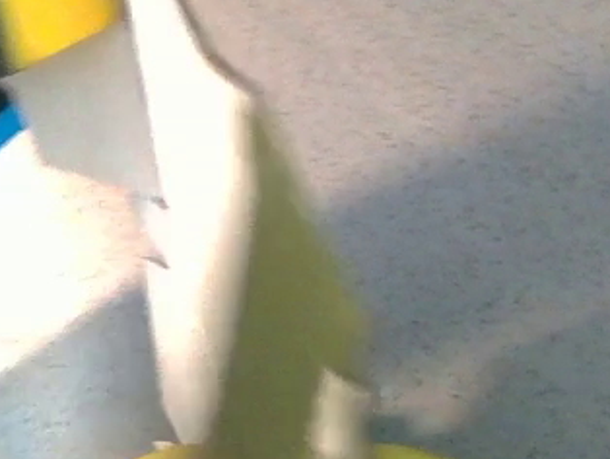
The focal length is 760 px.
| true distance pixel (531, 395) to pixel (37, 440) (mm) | 322 |
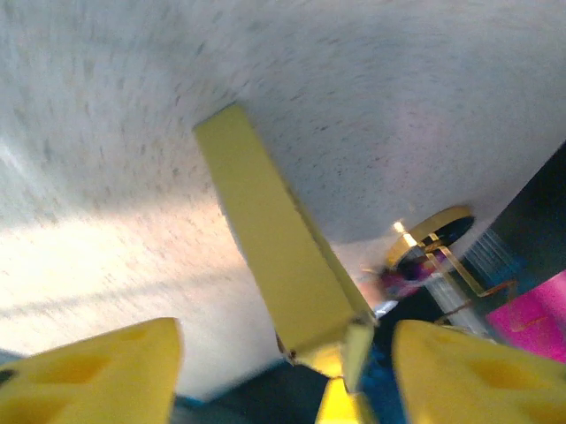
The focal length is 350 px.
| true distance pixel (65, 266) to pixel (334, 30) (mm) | 231 |
